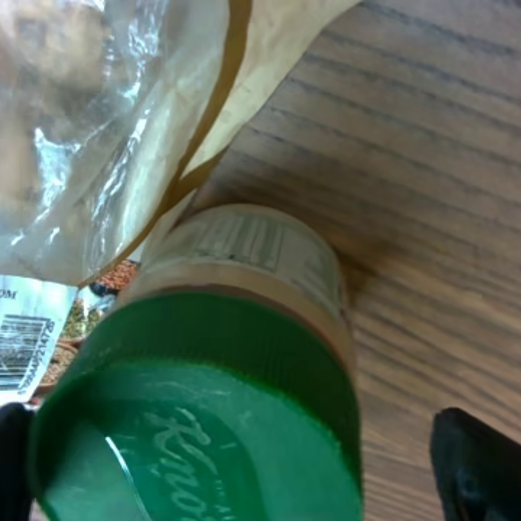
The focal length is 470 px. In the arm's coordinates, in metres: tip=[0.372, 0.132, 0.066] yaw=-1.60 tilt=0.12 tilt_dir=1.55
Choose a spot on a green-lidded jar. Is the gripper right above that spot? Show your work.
Green-lidded jar: at (197, 424)
Going straight down, the gripper lands at: (245, 431)
Offset right in the image ≈ -0.005 m
Offset up in the image ≈ 0.016 m
Image right, in the arm's axes = (cos(yaw), sin(yaw)) = (cos(-1.60), sin(-1.60)) = (-0.029, -1.000)
Image up, in the arm's axes = (-sin(yaw), cos(yaw)) = (1.000, -0.029)
Move = offset right × image right + offset up × image up = -0.005 × (-0.029, -1.000) + 0.016 × (1.000, -0.029) = (0.016, 0.005) m
Goal = tip + move = (0.372, 0.132) + (0.016, 0.005) = (0.388, 0.137) m
Distance to move = √(0.016² + 0.005²) = 0.017 m
Lined up (within 0.02 m)? 0.017 < 0.02, so yes
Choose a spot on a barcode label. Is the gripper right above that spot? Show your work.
Barcode label: at (23, 327)
Going straight down, the gripper lands at: (245, 431)
Offset right in the image ≈ -0.065 m
Offset up in the image ≈ 0.000 m
Image right, in the arm's axes = (cos(yaw), sin(yaw)) = (cos(-1.60), sin(-1.60)) = (-0.029, -1.000)
Image up, in the arm's axes = (-sin(yaw), cos(yaw)) = (1.000, -0.029)
Move = offset right × image right + offset up × image up = -0.065 × (-0.029, -1.000) + 0.000 × (1.000, -0.029) = (0.002, 0.065) m
Goal = tip + move = (0.372, 0.132) + (0.002, 0.065) = (0.374, 0.197) m
Distance to move = √(0.002² + 0.065²) = 0.065 m
Lined up (within 0.02 m)? 0.065 ≥ 0.02, so no
